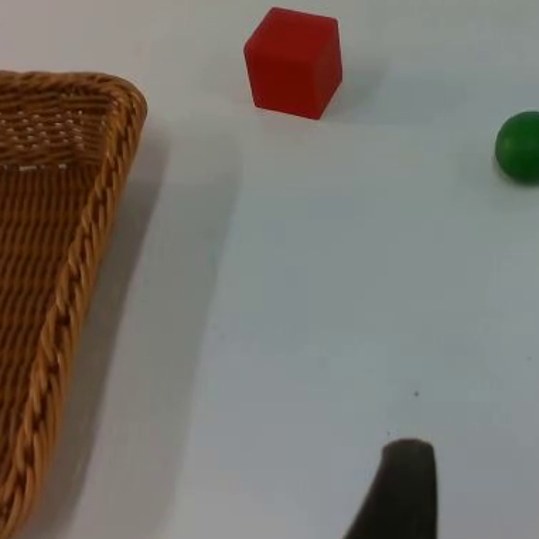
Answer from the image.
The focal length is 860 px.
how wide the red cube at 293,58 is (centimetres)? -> 6.7cm.
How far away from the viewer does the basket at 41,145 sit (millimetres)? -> 533mm.
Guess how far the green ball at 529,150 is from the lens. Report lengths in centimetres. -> 51.4cm.
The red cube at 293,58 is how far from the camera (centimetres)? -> 54.6cm.
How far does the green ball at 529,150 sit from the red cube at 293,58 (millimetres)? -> 161mm.
